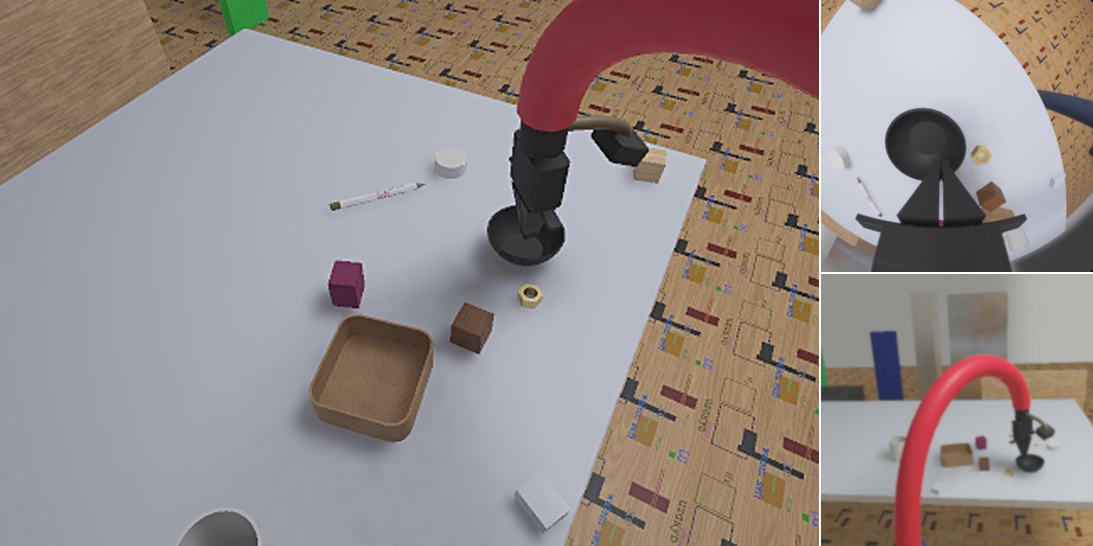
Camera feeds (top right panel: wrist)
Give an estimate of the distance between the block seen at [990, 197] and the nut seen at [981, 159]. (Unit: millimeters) About 69 mm.
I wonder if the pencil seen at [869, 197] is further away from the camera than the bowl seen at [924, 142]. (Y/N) Y.
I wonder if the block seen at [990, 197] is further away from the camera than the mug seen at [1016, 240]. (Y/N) N.
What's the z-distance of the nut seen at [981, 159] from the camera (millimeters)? 187 mm, roughly.
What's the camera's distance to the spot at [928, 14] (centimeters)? The depth is 10.5 cm.
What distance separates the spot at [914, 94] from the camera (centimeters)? 14.8 cm, roughly.
